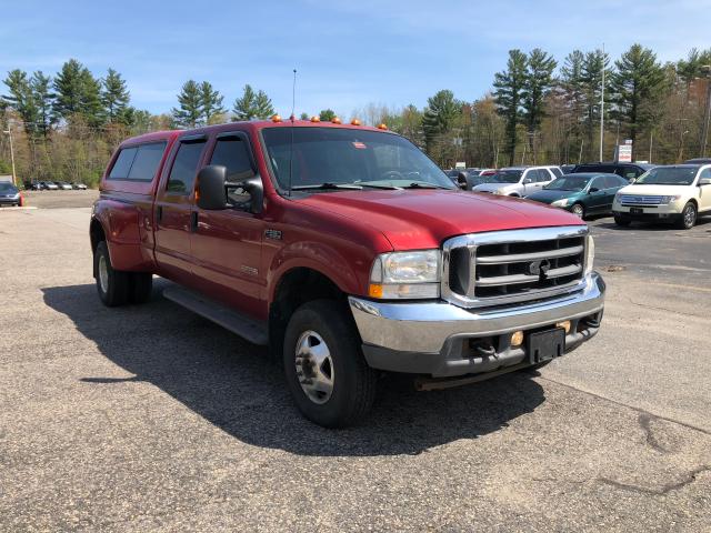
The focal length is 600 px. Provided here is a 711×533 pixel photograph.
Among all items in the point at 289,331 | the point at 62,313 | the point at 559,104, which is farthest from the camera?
the point at 559,104

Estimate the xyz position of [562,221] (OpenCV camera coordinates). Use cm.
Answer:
(129, -28, 377)

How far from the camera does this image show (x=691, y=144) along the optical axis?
6875 centimetres

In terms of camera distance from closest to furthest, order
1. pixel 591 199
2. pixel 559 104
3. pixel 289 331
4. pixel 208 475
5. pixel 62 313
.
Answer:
1. pixel 208 475
2. pixel 289 331
3. pixel 62 313
4. pixel 591 199
5. pixel 559 104

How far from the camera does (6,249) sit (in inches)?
519

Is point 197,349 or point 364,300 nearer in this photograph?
point 364,300

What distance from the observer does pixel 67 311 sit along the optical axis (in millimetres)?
6941

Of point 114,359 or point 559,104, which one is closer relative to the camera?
point 114,359

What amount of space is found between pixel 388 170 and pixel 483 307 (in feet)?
5.90

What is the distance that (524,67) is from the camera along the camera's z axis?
73938 millimetres

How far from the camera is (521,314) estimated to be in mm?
3342

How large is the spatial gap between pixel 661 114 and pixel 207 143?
73.5 m

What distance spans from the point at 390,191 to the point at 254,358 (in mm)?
1942

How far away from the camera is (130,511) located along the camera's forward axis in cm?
280

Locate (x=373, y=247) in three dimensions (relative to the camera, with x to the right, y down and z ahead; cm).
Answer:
(10, -10, 321)

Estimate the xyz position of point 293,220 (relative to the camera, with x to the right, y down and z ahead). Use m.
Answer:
(-0.39, -0.29, 3.82)

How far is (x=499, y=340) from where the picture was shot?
3.29m

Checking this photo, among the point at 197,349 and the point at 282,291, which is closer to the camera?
the point at 282,291

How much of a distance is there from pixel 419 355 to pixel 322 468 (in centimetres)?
80

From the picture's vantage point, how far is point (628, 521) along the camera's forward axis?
2746 mm

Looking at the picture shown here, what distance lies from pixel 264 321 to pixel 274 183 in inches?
38.3

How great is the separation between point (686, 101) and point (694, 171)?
66.1 meters

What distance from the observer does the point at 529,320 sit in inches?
133
